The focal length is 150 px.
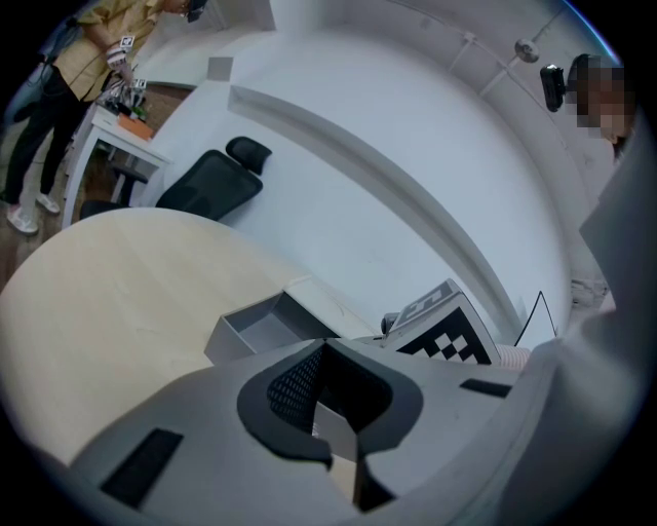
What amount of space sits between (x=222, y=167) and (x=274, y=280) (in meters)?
0.939

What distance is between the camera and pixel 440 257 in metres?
0.909

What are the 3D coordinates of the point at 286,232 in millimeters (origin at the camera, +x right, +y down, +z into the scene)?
(-247, -171, 920)

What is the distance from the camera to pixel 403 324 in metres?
0.105

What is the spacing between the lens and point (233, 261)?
349 mm

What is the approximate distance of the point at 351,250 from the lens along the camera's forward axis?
91.9 centimetres

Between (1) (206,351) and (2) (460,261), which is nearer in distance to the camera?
(1) (206,351)

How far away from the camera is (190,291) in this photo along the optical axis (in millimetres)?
171

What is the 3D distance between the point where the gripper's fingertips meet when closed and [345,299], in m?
0.848

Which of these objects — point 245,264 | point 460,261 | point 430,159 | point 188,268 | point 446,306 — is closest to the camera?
point 446,306

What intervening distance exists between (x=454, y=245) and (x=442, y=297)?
1.141 meters

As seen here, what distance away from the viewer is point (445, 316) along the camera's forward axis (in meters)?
0.082

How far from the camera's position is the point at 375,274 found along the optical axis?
0.923 m

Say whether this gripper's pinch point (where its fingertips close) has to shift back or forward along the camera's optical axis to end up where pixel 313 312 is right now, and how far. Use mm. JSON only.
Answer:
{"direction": "forward", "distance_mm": 120}

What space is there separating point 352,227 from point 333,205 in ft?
0.581

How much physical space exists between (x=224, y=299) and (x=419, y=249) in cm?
103.5

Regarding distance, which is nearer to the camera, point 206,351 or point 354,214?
point 206,351

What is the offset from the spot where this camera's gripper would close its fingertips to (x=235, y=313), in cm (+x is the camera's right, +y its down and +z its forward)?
(-9.6, -0.2, 2.2)

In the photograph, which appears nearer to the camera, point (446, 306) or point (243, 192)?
point (446, 306)

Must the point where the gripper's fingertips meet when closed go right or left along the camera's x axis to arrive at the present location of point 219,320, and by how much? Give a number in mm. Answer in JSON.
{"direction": "left", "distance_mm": 99}

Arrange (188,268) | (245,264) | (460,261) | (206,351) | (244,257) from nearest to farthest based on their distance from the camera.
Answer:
(206,351) < (188,268) < (245,264) < (244,257) < (460,261)

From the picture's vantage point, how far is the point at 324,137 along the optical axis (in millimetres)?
888

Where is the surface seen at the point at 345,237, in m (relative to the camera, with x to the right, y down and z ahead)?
(0.108, -0.137, 0.916)

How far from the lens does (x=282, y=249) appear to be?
0.925 meters

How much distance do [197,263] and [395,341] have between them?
1.038 ft

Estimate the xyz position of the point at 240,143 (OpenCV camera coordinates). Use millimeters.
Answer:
(-589, -800, 823)

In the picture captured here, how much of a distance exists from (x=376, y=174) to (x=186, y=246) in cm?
102.6
